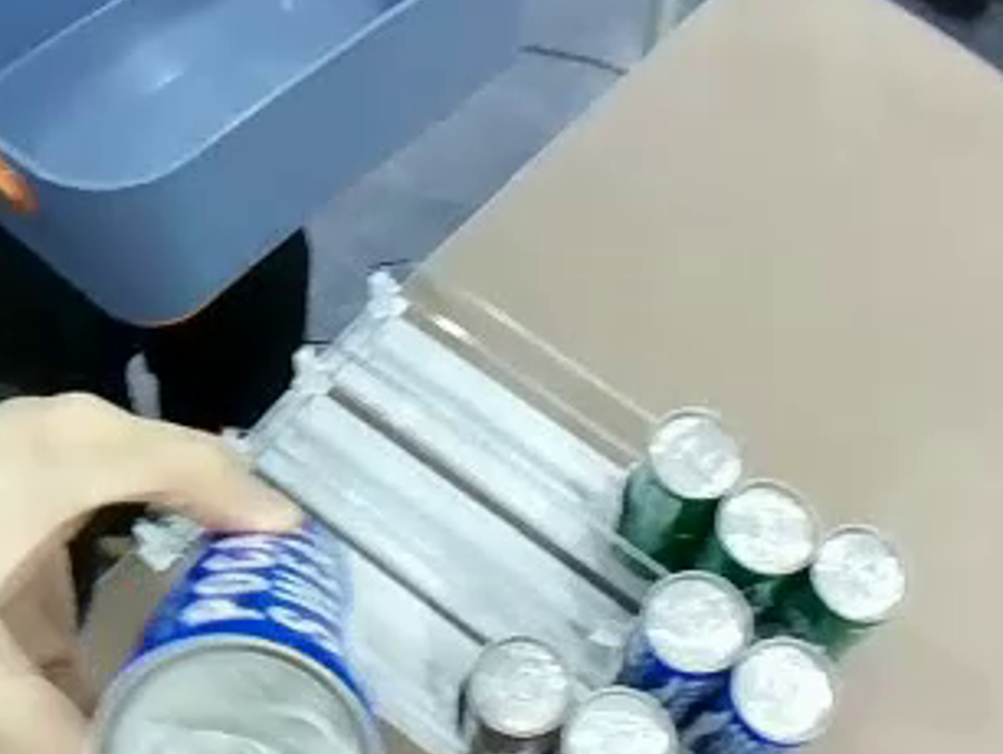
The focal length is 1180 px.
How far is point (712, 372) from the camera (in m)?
0.756
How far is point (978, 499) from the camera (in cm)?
71.5
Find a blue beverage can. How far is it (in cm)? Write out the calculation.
Location: (693, 631)
Edge pixels: (641, 617), (730, 668)
Apparent span = sqrt((730 - 641)**2 + (668 - 617)**2) = 103 px
True span ~ 4.9 cm
Distance from the camera = focal length * true span / apparent span = 1180 * 4.9 / 103 = 56.1 cm
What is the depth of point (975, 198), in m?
0.803
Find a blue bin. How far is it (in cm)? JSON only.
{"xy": [191, 34], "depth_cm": 55.6}
